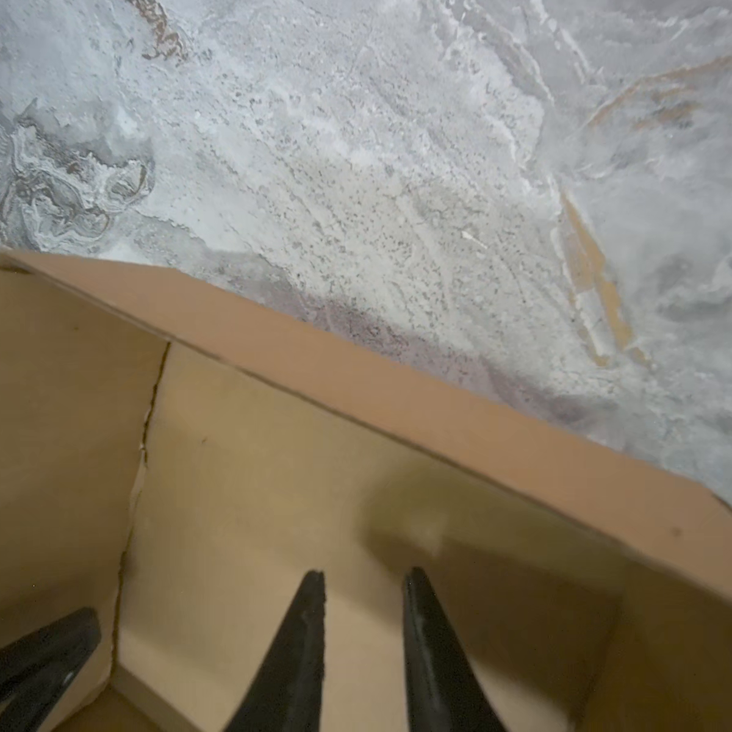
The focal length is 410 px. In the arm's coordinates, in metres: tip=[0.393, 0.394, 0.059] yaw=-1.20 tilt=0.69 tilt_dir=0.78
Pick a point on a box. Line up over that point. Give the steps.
Box: at (185, 451)
Where the gripper would land: (409, 547)
Gap right in the image: about -0.070 m
Gap up in the image: about 0.028 m
Image right, in the arm's axes = (cos(yaw), sin(yaw)) = (cos(-1.20), sin(-1.20)) = (0.362, -0.932)
Image up, in the arm's axes = (-sin(yaw), cos(yaw)) = (0.932, 0.362)
Move = gap right * image right + gap up * image up = -0.070 * (0.362, -0.932) + 0.028 * (0.932, 0.362) = (0.001, 0.075) m
Goal = tip + move = (0.393, 0.394) + (0.001, 0.075) = (0.394, 0.469) m
Distance to move = sqrt(0.001^2 + 0.075^2) = 0.075 m
Lined up to begin with (within 0.02 m)? 0.075 >= 0.02, so no
